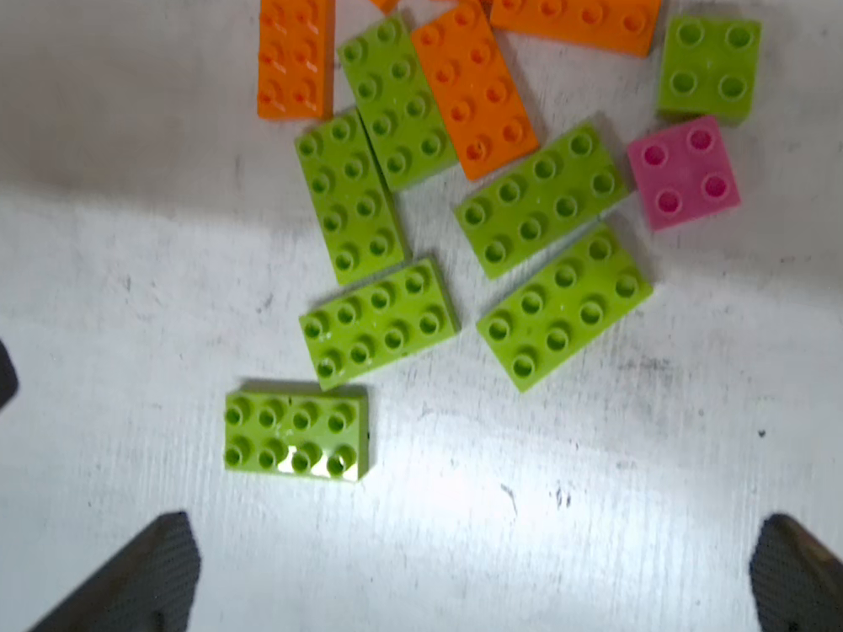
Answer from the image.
Cropping away the half of the image without the small pink brick at pixel (685, 170), which half would be kept, left or right?
Answer: right
If only the left half of the picture were kept, would the small green brick at pixel (712, 66) be cropped out?
Answer: yes
